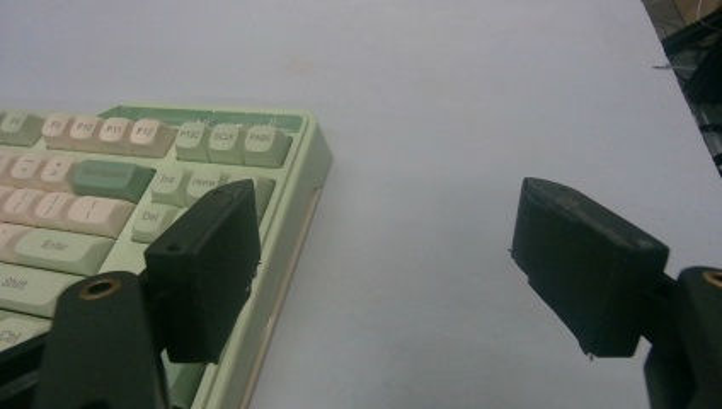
### closer to camera: the point at (x=104, y=379) or the point at (x=714, y=169)?
The point at (x=104, y=379).

### need distance the point at (x=104, y=379) to the point at (x=714, y=169)
Roughly 0.243 metres.

### Please compute the straight-line distance between the point at (x=309, y=178) and the point at (x=276, y=213).
Roughly 0.030 metres.

### Give me the range from the camera to the point at (x=309, y=178).
Roughly 0.182 metres.

### Which is nearest the camera out of the point at (x=591, y=365) and the point at (x=263, y=132)?
The point at (x=591, y=365).

### Range to the point at (x=276, y=213)?
Roughly 0.160 metres.

